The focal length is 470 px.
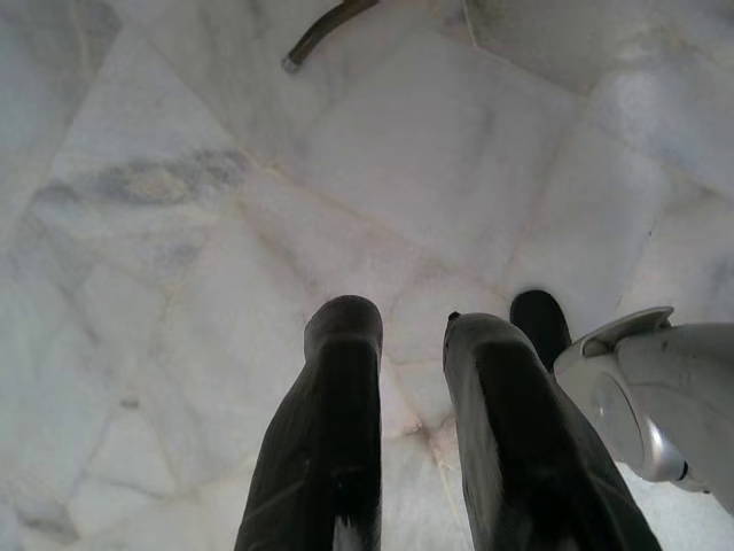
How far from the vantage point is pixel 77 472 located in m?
0.721

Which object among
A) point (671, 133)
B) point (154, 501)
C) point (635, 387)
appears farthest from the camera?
point (154, 501)

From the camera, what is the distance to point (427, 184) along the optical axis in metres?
0.642

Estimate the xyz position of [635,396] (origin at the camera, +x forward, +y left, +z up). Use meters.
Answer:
(0.280, -0.160, -0.072)

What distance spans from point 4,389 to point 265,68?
66.4cm

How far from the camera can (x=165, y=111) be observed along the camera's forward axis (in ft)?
2.354

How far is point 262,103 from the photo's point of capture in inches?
27.05

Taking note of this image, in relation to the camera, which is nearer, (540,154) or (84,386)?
(540,154)

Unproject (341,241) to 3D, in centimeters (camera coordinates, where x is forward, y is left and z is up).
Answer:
(66.0, 4.3, 5.0)

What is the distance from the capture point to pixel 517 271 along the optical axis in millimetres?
617

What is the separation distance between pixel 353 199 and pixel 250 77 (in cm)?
24.7

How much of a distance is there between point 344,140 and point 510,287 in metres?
0.309

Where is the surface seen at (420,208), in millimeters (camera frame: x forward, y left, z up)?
(642, -67, 94)

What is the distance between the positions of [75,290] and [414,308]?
0.539m

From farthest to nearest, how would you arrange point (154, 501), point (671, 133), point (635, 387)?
point (154, 501) > point (671, 133) > point (635, 387)

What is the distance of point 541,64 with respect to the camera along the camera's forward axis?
62.0 centimetres

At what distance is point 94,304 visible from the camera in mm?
726

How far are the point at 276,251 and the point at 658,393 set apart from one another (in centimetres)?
52.4

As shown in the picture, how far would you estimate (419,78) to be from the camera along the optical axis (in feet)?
2.129

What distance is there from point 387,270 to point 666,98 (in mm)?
424

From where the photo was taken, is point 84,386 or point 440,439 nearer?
point 440,439

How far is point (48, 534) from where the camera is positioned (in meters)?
0.725
